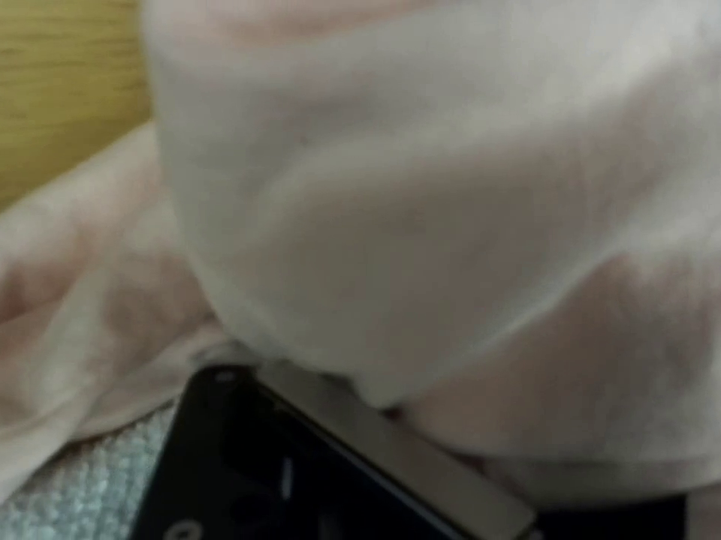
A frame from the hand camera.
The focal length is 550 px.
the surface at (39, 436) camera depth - 12.5 cm.
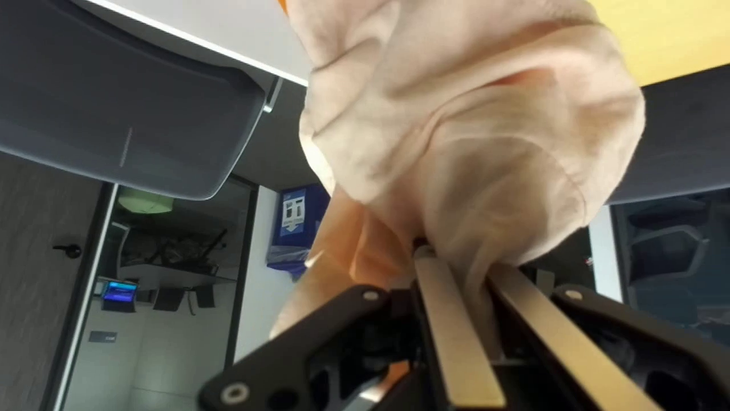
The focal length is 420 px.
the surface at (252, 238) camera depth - 312.4 cm.
